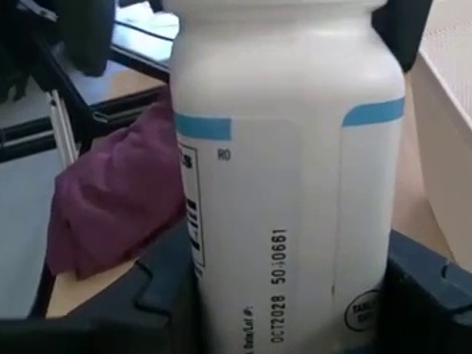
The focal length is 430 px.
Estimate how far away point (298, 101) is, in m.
0.066
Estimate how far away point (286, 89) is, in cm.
6.6
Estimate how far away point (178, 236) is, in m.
0.088
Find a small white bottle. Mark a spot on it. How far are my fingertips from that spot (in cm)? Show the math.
Where the fingertips would meet: pixel (289, 221), depth ≈ 10.9 cm
Small white bottle: pixel (287, 83), depth ≈ 6.6 cm
Forward = object depth − fingertip depth = 6.6 − 10.9 = -4.3 cm
Right of the fingertips ≈ -0.4 cm
Down from the fingertips ≈ -2.8 cm
Distance = √(forward² + right² + down²) = √((-4.3)² + (-0.4)² + (-2.8)²) = 5.1 cm
